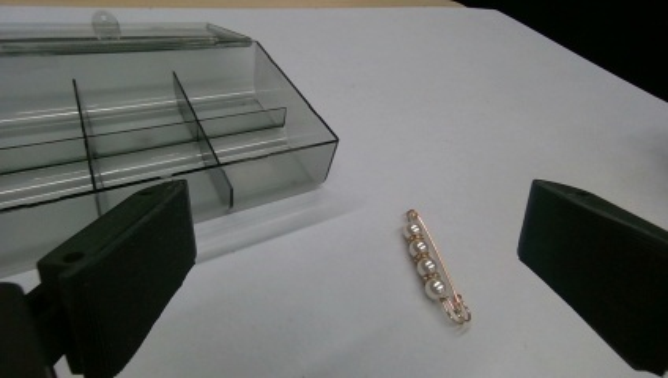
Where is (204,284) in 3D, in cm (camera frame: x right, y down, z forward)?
(-6.0, 4.5, 15.9)

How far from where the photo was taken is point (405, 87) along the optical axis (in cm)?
34.4

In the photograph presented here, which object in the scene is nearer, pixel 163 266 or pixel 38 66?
pixel 163 266

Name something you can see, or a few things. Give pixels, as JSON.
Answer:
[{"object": "smoky clear compartment box", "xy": [158, 148]}]

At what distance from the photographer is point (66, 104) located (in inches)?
8.50

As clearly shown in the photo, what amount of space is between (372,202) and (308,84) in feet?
0.460

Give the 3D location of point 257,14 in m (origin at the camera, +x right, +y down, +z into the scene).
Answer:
(-0.085, -0.196, 0.384)

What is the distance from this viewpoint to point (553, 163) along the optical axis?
1.005ft

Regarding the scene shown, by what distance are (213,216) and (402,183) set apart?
128mm

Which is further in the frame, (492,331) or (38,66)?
(38,66)

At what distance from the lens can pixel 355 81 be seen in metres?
0.329

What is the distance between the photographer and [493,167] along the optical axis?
279mm

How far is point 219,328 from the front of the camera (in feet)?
0.480

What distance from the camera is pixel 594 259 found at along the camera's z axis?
7.3 cm

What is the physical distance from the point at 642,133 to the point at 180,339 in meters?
0.519

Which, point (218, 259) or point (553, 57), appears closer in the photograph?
point (218, 259)

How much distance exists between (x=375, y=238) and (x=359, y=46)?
267 millimetres

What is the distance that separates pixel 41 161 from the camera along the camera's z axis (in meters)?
0.187
